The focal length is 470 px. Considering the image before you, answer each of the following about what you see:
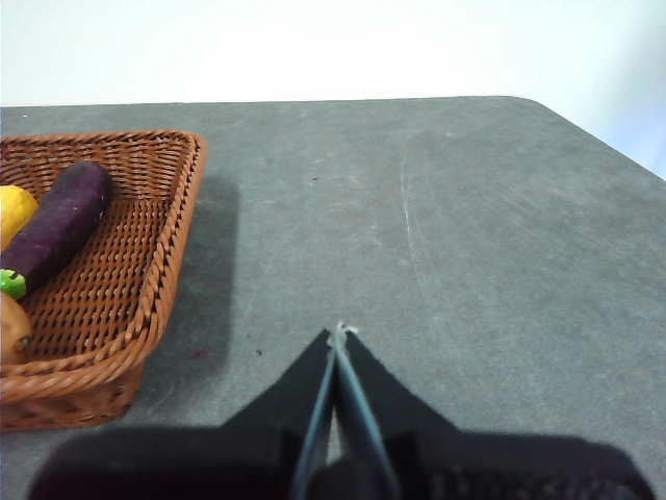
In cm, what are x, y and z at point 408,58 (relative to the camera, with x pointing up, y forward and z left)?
(28.1, 69.7, -9.9)

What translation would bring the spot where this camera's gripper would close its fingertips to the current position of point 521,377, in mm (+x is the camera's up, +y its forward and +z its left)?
(-50, 142, -106)

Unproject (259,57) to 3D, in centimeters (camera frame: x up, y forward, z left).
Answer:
(27.1, 66.9, 11.6)

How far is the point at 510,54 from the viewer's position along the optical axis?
28.09 inches

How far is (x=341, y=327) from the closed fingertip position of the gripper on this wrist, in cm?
16.9

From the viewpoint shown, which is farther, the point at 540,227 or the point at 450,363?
the point at 540,227

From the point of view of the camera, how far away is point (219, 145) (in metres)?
0.559

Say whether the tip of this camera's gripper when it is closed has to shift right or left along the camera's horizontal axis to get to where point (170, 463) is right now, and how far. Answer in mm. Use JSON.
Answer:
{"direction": "left", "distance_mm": 19}

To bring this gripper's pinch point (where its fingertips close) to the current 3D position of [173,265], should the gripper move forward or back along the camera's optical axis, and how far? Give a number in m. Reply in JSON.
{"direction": "forward", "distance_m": 0.124}

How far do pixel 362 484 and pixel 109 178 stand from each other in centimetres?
38.0

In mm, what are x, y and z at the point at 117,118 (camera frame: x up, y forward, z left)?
(173, 628, 298)

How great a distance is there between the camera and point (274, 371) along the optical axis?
0.899ft

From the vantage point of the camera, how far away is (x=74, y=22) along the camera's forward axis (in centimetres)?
61.0

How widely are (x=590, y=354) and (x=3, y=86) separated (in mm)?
768

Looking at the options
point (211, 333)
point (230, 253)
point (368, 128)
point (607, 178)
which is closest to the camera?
point (211, 333)

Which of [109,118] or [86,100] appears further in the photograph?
[86,100]

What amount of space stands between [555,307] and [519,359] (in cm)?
6.4

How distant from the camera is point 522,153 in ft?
1.840

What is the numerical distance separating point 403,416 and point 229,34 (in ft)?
2.190

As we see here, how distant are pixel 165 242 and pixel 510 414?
0.702 feet

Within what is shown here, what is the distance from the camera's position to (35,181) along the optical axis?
15.53 inches

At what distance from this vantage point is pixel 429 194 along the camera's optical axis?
46.8 cm

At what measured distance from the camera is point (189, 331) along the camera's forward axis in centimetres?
29.8

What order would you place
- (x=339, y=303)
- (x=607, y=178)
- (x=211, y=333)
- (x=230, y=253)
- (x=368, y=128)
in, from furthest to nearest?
(x=368, y=128) > (x=607, y=178) > (x=230, y=253) > (x=339, y=303) > (x=211, y=333)

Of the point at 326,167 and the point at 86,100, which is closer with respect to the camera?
the point at 326,167

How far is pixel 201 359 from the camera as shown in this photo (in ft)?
0.918

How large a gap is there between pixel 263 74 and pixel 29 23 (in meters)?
0.303
